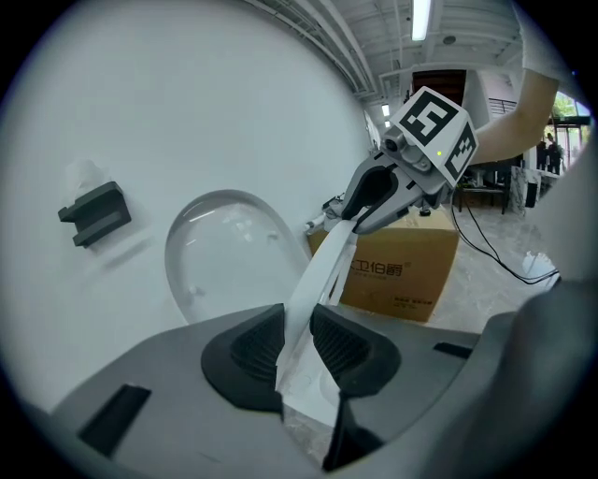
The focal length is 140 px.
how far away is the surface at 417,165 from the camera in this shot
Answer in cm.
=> Roughly 11.4 centimeters from the viewpoint.
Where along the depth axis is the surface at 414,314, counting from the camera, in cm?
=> The depth is 67.0 centimeters.
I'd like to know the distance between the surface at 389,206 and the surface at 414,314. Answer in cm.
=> Somewhere around 97.1 centimeters.
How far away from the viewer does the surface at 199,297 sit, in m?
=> About 0.252 meters from the camera.
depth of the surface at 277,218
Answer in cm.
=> 41.9 centimeters from the camera.
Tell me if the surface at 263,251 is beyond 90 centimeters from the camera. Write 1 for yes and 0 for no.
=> 0
